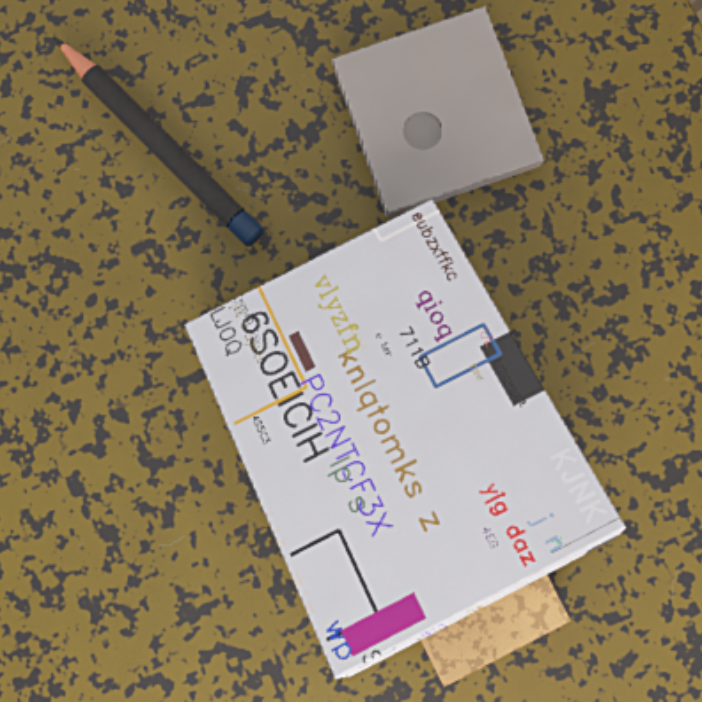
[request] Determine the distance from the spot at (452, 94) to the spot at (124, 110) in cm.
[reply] 12.7
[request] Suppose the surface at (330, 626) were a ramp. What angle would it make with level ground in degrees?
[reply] 16
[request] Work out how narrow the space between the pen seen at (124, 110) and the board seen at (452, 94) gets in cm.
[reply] 4.7
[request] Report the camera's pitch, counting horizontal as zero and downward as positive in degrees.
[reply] 87
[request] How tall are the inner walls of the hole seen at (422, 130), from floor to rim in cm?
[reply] 0.4
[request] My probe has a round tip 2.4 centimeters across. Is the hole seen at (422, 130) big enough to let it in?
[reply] no
